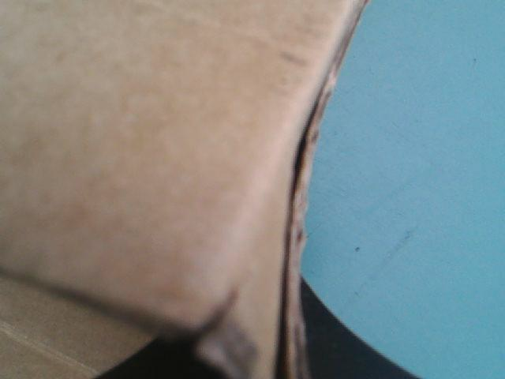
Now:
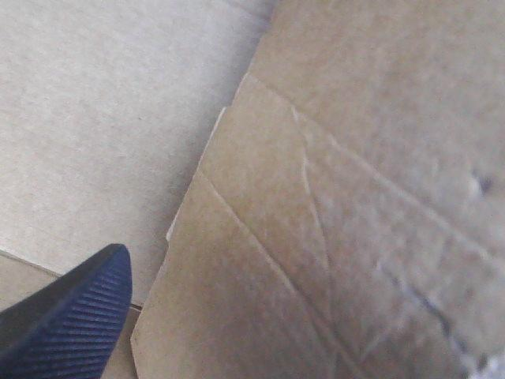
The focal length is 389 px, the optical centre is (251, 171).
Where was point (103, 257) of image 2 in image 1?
on the gripper
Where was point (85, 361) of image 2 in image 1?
on the gripper
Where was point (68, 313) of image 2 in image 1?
on the gripper
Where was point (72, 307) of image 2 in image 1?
on the gripper
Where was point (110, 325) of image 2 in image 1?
on the gripper
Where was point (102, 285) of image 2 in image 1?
on the gripper
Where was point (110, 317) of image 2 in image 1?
on the gripper
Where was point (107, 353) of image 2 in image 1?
on the gripper
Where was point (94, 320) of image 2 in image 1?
on the gripper
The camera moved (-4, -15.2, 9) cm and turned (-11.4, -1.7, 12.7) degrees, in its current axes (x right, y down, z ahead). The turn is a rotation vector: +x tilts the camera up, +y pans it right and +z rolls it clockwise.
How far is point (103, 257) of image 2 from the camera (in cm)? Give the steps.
In image 1: it moves with the camera, so can't triangulate
Depth ≈ 10.6 cm
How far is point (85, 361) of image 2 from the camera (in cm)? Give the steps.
In image 1: it moves with the camera, so can't triangulate
Depth ≈ 9.4 cm
